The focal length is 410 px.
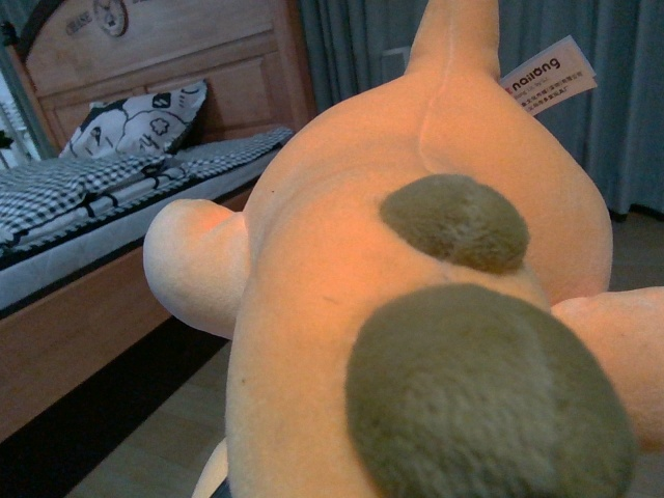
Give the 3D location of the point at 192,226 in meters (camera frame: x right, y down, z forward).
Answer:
(-0.046, -0.009, 0.135)

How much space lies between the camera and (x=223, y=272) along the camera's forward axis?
121 millimetres

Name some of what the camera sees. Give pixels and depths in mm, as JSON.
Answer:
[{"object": "plush toy", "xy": [415, 311], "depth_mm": 61}]

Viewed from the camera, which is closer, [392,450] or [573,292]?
[392,450]

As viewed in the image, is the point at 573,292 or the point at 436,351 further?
the point at 573,292

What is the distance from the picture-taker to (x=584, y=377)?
53 mm

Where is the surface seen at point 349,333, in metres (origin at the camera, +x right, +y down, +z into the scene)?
(0.002, 0.012, 0.062)

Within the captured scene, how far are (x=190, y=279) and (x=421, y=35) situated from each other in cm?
12.1

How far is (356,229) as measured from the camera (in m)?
0.070

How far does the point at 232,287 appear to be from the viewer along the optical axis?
0.393 feet

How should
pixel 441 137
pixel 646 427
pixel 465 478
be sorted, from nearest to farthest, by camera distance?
pixel 465 478 → pixel 646 427 → pixel 441 137

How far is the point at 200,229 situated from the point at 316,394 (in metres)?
0.089

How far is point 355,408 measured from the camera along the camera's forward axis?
0.058m

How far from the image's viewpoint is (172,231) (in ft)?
0.442

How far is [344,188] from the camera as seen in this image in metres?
0.077

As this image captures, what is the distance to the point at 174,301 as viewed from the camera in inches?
5.10

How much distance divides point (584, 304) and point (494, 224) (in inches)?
1.90

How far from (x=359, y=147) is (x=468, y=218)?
0.150ft
